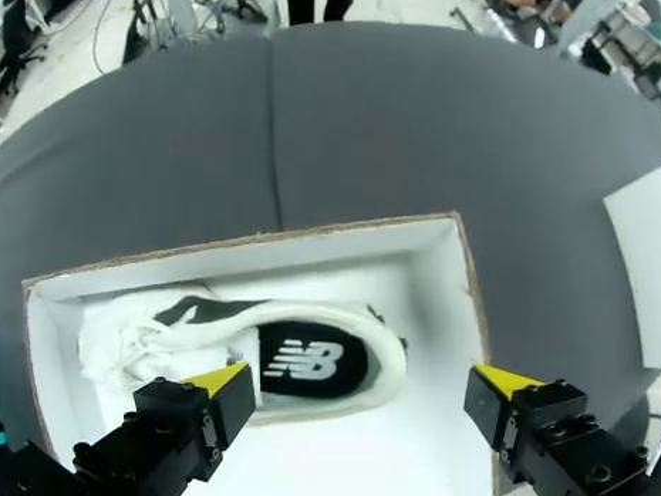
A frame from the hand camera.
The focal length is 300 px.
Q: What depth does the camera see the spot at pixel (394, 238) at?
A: Approximately 20.1 centimetres
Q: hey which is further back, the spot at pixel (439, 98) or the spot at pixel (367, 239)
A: The spot at pixel (439, 98)
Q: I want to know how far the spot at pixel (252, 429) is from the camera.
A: Approximately 23.5 centimetres
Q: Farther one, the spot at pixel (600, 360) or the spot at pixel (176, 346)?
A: The spot at pixel (600, 360)
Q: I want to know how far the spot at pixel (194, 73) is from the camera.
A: Approximately 33.6 centimetres
